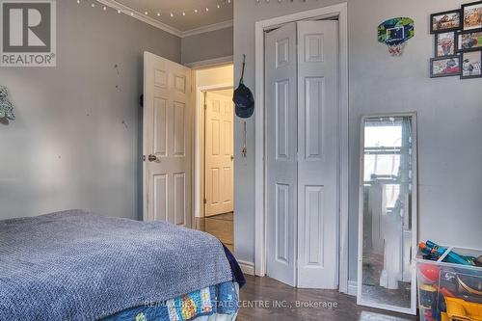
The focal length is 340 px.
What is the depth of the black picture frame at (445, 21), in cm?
229.5
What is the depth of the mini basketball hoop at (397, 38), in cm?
245.9
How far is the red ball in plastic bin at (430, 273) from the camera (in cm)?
203.7
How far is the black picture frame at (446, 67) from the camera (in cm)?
229.9
